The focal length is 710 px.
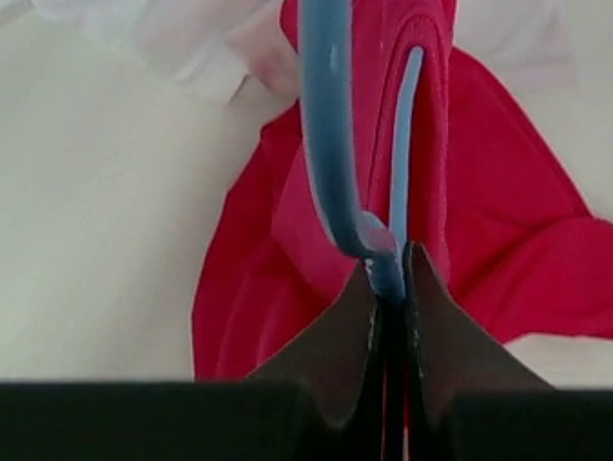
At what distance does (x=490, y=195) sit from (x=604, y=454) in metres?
0.46

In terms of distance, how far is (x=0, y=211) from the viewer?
0.47 metres

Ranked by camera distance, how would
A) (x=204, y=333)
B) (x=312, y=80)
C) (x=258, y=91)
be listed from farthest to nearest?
1. (x=258, y=91)
2. (x=204, y=333)
3. (x=312, y=80)

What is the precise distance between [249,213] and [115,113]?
11.4cm

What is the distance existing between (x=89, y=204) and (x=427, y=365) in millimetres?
426

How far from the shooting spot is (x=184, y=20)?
50.6cm

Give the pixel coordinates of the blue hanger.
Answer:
(332, 6)

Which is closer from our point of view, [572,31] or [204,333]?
[204,333]

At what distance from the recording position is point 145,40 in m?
0.50

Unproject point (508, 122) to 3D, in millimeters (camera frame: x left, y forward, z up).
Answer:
(-146, 496, 78)

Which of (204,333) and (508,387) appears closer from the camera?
(508,387)

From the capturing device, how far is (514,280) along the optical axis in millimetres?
480

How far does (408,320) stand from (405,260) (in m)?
0.03

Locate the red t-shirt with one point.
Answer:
[443, 205]

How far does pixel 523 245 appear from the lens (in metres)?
0.48

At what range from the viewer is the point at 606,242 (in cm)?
50.0

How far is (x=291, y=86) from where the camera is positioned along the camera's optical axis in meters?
0.50

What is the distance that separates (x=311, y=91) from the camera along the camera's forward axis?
7.7 cm

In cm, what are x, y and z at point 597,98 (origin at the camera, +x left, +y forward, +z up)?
(-23.2, 53.4, 10.4)
